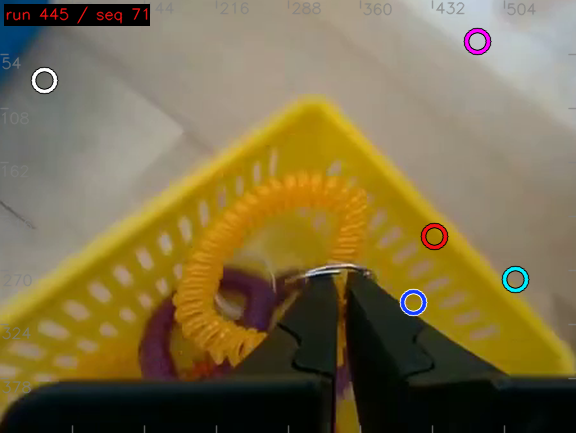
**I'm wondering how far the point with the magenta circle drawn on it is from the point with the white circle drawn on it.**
~0.218 metres.

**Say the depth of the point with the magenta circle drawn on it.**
~0.230 metres.

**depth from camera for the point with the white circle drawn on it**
~0.174 metres.

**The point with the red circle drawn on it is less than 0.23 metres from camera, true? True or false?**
True.

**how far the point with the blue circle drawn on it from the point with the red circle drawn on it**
~0.036 metres.

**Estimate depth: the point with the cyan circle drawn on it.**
~0.186 metres.

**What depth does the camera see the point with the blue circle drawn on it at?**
~0.147 metres.

